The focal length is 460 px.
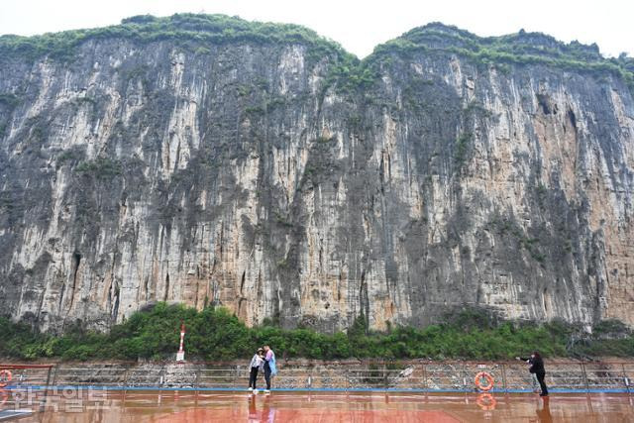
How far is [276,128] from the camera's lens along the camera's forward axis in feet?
110

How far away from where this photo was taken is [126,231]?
3028cm

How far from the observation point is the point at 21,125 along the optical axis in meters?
34.3

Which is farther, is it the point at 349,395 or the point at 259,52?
the point at 259,52

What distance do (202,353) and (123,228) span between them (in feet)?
33.8

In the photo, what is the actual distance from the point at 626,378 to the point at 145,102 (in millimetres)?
32912

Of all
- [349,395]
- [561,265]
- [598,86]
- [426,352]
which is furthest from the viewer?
[598,86]

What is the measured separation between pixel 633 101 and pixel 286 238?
31.0m

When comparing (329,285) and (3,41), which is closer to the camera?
(329,285)

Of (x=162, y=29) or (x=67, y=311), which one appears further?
(x=162, y=29)

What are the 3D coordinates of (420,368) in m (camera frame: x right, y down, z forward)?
(5.57, 8.41, 24.75)

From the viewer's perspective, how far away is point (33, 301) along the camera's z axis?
2870cm

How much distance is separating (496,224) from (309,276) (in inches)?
536

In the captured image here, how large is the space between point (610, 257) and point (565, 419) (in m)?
27.6

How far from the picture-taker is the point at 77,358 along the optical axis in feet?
85.2

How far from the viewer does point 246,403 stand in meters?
11.6

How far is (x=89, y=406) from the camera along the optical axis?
1191cm

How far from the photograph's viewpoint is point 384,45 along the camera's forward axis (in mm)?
37906

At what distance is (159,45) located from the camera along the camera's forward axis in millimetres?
36844

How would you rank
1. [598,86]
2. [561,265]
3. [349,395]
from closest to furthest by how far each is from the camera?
[349,395], [561,265], [598,86]

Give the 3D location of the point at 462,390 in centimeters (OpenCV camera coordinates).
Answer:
(474, 586, 1505)

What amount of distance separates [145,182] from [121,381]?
1428 centimetres

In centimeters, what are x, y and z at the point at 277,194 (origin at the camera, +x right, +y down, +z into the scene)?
(-269, -116, 3162)
